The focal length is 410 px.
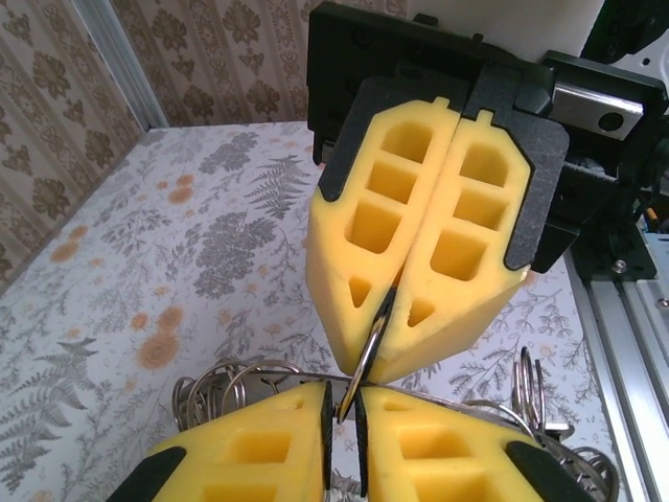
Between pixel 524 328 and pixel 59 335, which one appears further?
pixel 59 335

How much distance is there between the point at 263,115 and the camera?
0.822 metres

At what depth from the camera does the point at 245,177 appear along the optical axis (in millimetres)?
648

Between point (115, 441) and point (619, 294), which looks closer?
point (115, 441)

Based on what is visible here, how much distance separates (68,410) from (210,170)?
40.5cm

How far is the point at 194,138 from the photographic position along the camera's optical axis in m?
0.765

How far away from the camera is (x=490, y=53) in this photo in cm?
10.9

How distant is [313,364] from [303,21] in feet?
1.851

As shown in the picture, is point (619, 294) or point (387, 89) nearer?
point (387, 89)

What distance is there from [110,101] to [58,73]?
0.113 meters

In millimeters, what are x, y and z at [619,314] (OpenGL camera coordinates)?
(275, -61, -394)

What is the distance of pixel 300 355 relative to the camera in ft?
1.356

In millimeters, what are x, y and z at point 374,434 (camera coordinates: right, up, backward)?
(6, -31, -68)

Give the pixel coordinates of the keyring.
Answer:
(366, 348)

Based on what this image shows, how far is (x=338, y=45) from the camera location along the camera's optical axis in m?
0.119

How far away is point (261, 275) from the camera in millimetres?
497

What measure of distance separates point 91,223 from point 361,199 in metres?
0.659

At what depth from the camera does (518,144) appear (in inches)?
3.80
